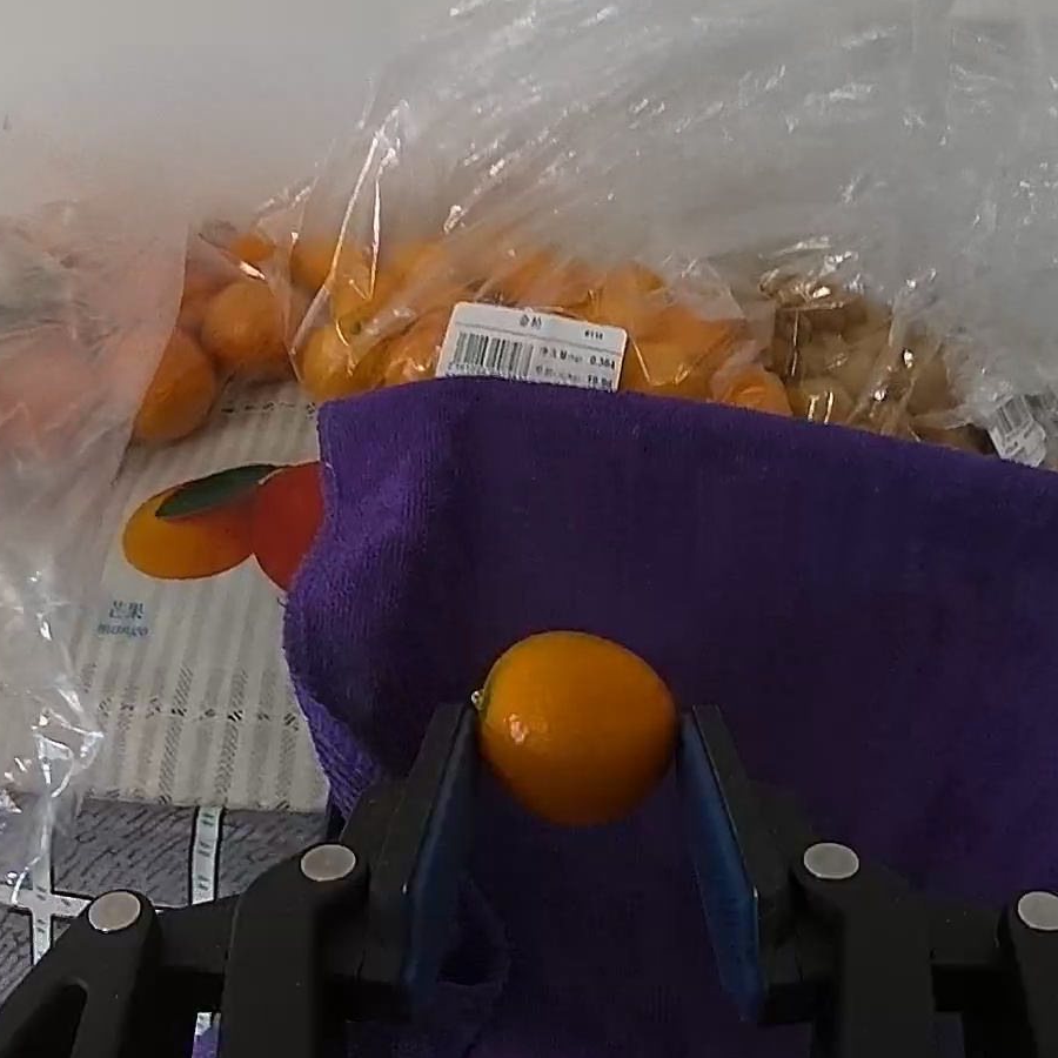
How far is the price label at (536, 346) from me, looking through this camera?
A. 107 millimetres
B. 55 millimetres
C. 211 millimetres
C

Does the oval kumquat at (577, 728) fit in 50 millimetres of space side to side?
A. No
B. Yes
B

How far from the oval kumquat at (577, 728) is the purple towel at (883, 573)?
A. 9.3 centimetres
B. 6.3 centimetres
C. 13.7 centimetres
C

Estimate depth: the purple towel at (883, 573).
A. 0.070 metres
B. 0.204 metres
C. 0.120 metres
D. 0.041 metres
B

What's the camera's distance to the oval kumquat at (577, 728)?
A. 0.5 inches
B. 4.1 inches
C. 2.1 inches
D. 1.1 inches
B

